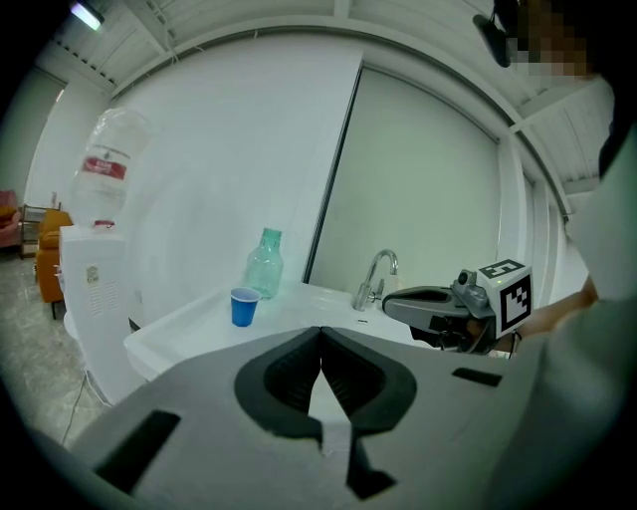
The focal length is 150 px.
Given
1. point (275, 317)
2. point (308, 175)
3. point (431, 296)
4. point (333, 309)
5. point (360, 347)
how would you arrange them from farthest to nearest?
point (308, 175)
point (333, 309)
point (275, 317)
point (431, 296)
point (360, 347)

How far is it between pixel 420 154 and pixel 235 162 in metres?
1.069

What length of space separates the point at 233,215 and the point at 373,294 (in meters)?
0.696

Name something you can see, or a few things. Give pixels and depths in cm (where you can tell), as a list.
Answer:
- cup (245, 307): 30.2 cm
- water dispenser (94, 290)

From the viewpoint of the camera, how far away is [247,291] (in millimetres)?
344

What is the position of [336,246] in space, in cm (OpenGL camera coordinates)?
(8.7, 3.7, -75.2)

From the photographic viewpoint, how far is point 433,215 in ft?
2.504

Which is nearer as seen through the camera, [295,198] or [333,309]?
[333,309]

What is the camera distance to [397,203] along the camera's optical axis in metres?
0.753

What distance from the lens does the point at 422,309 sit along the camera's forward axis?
0.149 meters

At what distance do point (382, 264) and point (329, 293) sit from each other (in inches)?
13.31

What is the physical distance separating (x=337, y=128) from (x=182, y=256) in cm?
100.3

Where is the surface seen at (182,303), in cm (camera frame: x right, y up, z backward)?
(-75.6, -27.3, -63.7)

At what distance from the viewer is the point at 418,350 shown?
0.059 m

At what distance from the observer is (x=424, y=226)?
76.4cm

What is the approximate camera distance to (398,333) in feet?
1.472

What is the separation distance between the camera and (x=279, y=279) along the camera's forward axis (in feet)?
1.692

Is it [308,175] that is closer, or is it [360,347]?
[360,347]
